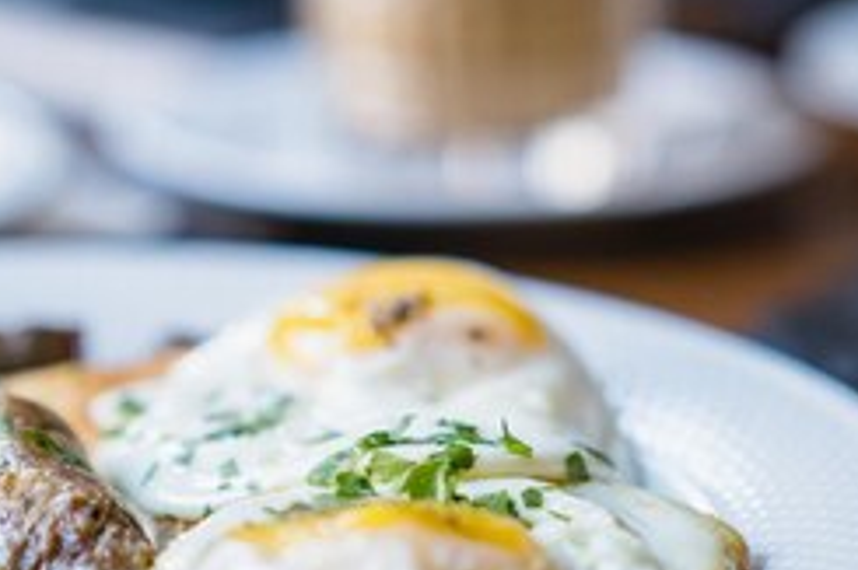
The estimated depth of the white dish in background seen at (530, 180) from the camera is 33.1 inches.
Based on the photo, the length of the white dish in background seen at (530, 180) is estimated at 6.3 inches.
